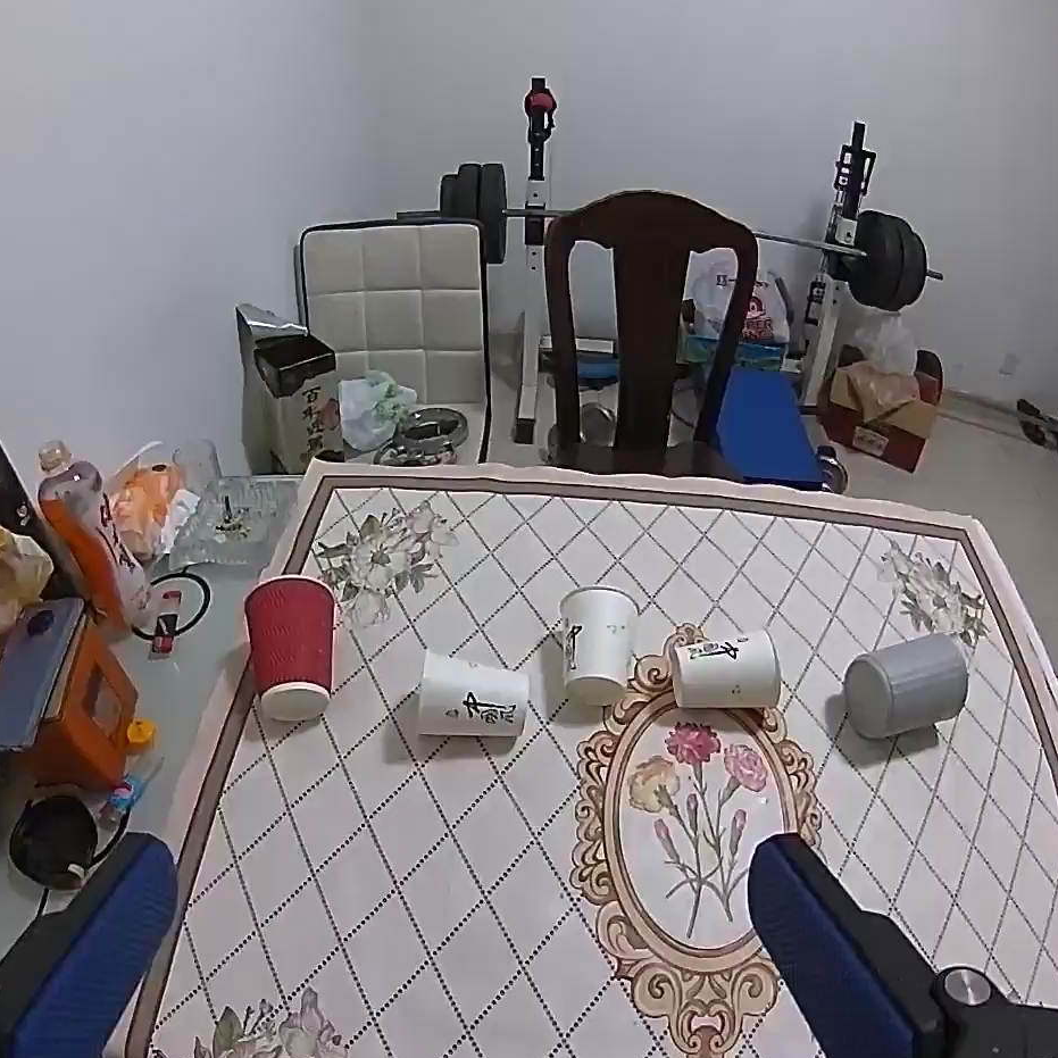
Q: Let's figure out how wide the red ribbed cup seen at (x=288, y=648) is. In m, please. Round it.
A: 0.08 meters wide.
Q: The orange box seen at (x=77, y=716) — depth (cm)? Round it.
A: I'd estimate 54 centimeters.
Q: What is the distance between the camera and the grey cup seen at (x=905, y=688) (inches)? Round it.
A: Looks like 21 inches.
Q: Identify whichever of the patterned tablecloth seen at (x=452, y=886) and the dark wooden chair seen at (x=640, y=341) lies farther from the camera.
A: The dark wooden chair is further.
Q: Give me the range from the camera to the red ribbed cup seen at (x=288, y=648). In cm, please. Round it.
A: Depth: 61 centimeters.
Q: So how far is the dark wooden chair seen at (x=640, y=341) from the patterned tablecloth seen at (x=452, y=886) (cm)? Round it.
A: Straight line: 119 centimeters.
